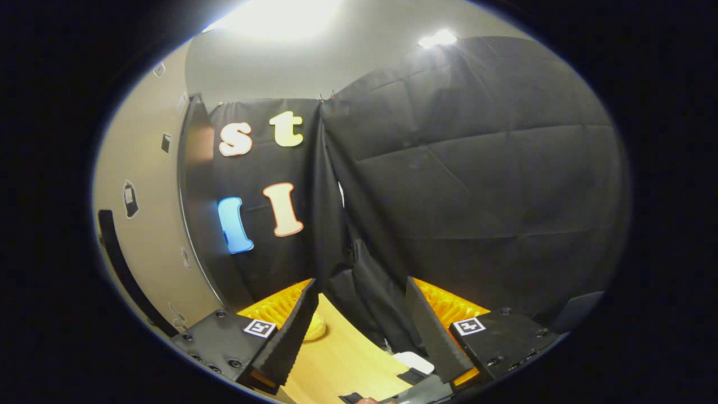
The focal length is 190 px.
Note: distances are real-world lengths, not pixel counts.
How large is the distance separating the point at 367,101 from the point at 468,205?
715 millimetres

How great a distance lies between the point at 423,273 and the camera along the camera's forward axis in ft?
2.19

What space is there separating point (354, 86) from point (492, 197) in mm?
938

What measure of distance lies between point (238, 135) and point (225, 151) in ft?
0.42

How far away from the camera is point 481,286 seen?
1.571ft

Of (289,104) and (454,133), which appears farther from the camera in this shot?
(289,104)

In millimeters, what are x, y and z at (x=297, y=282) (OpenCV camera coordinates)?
(-348, 505, 877)

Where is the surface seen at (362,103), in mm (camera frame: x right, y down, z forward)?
(13, -578, 805)

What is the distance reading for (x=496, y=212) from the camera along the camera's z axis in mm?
452

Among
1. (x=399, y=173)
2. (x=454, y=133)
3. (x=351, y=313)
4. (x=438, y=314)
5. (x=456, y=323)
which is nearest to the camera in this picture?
(x=456, y=323)

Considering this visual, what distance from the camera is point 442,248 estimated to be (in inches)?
23.59

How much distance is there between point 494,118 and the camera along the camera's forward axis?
0.41 metres

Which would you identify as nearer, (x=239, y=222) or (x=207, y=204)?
(x=207, y=204)

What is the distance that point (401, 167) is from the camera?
69.4 centimetres

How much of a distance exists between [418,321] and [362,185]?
31.02 inches

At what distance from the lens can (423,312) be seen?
9.4cm

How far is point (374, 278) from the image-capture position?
85.6 cm

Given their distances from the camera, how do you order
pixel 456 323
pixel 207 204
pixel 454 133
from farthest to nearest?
1. pixel 454 133
2. pixel 207 204
3. pixel 456 323

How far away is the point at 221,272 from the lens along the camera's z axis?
0.43 metres

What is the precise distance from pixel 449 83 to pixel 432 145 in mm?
310

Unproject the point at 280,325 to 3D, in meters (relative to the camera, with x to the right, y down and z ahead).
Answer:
(-0.046, 0.079, 0.073)

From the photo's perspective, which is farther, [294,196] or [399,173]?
[294,196]

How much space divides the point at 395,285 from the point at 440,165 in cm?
66.1
